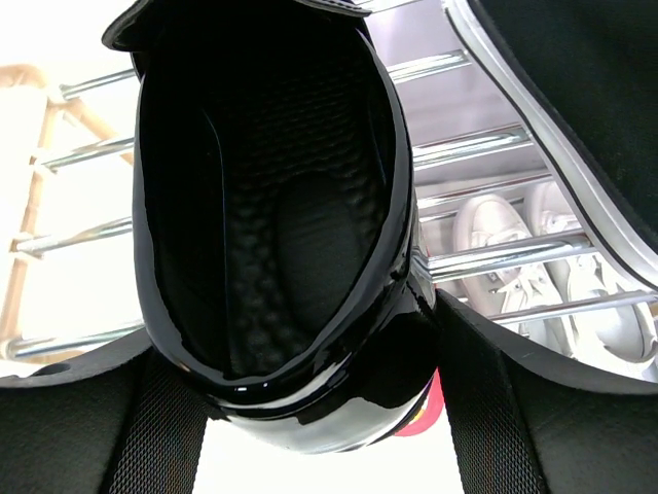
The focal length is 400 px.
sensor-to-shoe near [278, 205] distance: 0.129 m
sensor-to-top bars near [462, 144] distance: 0.196 m
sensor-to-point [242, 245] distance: 0.124 m
